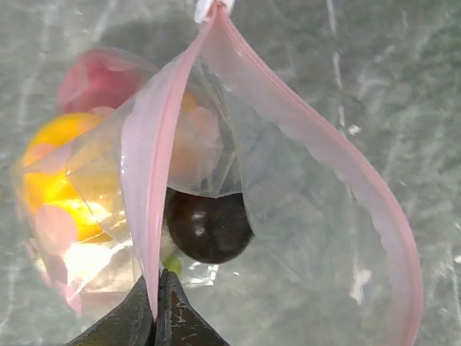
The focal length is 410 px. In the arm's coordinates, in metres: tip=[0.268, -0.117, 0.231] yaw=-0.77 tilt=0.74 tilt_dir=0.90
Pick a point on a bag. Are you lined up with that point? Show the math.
Bag: at (319, 269)
Where the gripper would land, going straight down: (197, 210)
Offset right in the image ≈ 0.109 m
Offset up in the image ≈ -0.050 m
Image right, in the arm's axes = (cos(yaw), sin(yaw)) = (cos(-0.77), sin(-0.77)) = (0.718, -0.696)
Image up, in the arm's axes = (-sin(yaw), cos(yaw)) = (0.696, 0.718)
Move = offset right × image right + offset up × image up = 0.109 × (0.718, -0.696) + (-0.050) × (0.696, 0.718) = (0.043, -0.112) m
Goal = tip + move = (0.268, -0.117) + (0.043, -0.112) = (0.311, -0.229) m
Length of the move = √(0.043² + (-0.112)²) = 0.120 m
Lined up (within 0.02 m)? 0.120 ≥ 0.02, so no
